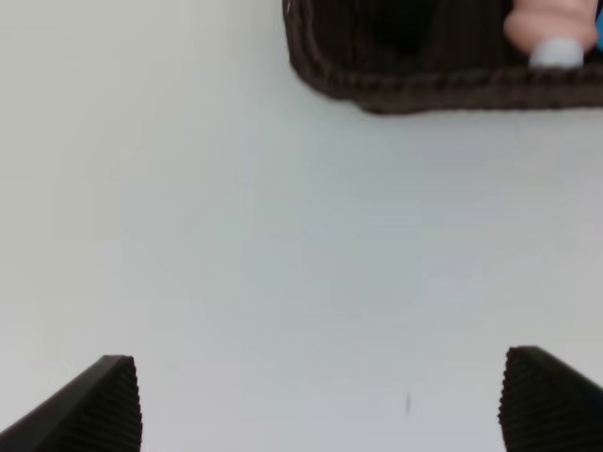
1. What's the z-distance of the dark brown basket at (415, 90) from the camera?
284 mm
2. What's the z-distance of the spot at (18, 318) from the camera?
371 mm
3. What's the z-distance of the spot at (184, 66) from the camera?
385 mm
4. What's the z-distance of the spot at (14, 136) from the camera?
387 mm
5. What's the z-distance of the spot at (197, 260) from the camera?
368 mm
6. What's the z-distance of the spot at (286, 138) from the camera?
374 mm
